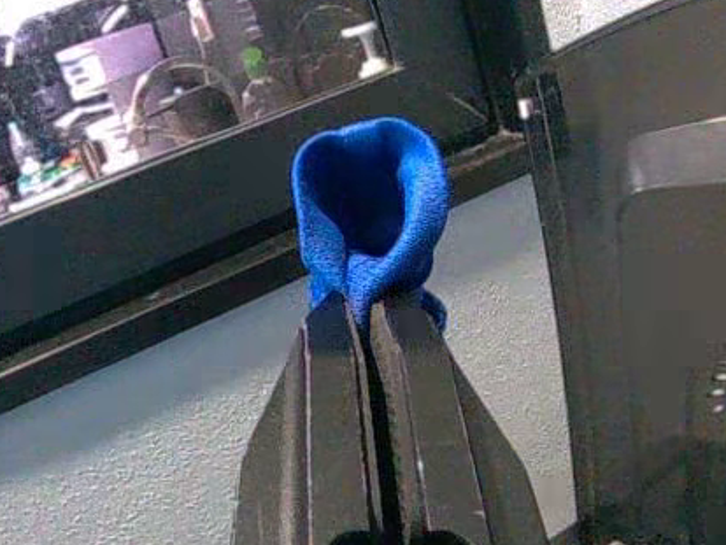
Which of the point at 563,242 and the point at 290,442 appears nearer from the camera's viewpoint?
the point at 290,442

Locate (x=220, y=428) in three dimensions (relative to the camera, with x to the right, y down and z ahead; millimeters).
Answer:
(-108, 117, 537)

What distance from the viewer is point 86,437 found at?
0.495 meters

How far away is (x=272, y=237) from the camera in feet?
1.766

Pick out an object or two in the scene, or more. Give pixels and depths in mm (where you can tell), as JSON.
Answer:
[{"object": "blue garment", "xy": [372, 214], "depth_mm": 120}, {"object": "dark window", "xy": [78, 88]}]

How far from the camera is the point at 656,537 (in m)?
0.421

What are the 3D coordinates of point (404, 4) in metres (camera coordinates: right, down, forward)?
(0.033, -0.212, 0.553)

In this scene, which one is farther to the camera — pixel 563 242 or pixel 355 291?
pixel 563 242

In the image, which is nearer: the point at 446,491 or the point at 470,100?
the point at 446,491

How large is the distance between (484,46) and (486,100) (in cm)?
5.0

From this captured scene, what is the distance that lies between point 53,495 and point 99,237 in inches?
7.33

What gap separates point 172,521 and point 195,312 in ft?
0.547

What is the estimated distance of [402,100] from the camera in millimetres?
567

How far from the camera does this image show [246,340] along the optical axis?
528 mm

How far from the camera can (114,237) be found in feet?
1.594

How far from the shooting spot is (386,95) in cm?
56.2

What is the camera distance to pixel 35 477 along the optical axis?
487 mm

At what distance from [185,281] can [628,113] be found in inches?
12.33
